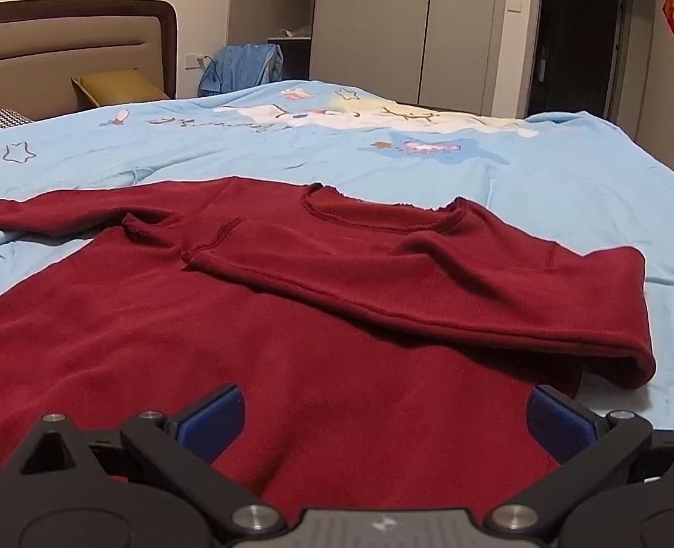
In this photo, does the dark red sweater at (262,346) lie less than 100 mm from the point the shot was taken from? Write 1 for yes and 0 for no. 0
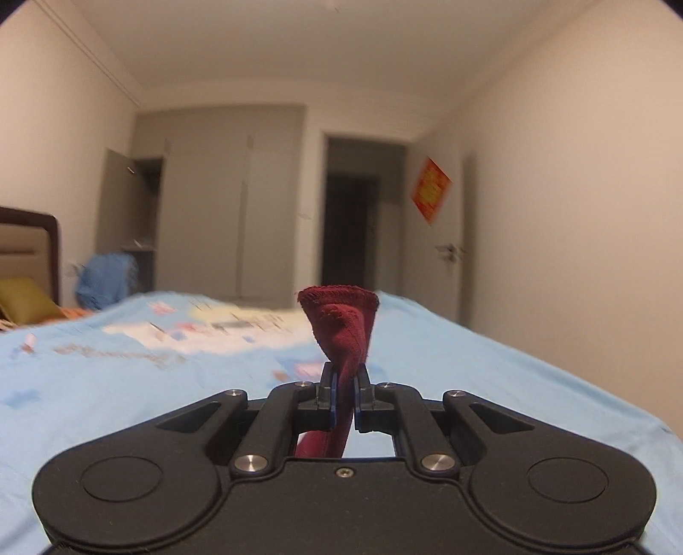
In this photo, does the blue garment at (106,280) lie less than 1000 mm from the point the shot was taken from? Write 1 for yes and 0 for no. 0
